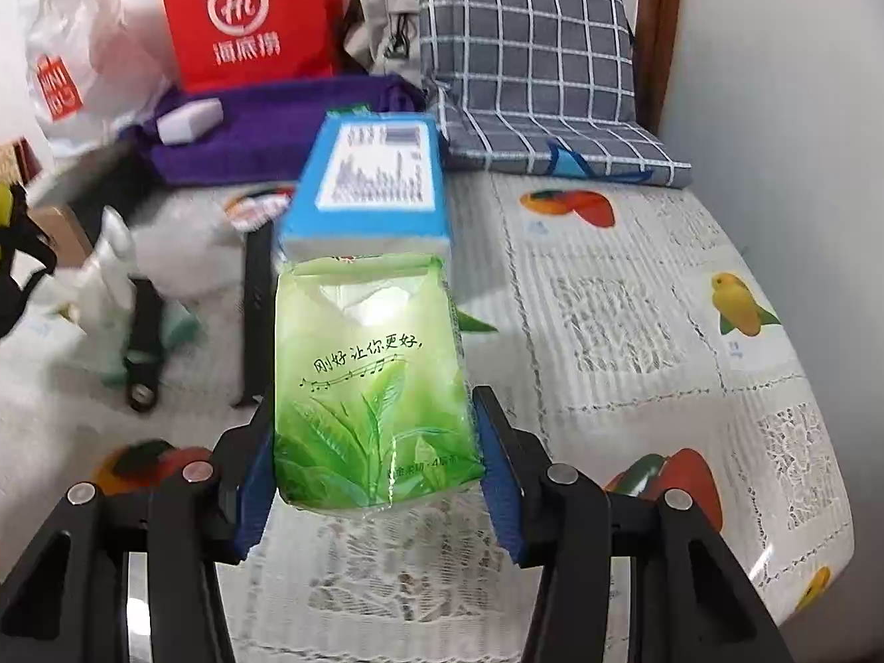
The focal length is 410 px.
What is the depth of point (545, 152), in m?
0.33
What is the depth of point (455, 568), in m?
0.14
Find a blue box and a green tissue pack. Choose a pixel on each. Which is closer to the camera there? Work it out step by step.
Blue box: at (370, 193), depth ≈ 22.4 cm
Green tissue pack: at (373, 412), depth ≈ 9.8 cm
Comparison: 9.8 < 22.4
Closer to the camera: green tissue pack
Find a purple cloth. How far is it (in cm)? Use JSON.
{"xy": [278, 148], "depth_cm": 33.5}
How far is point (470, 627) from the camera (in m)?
0.12
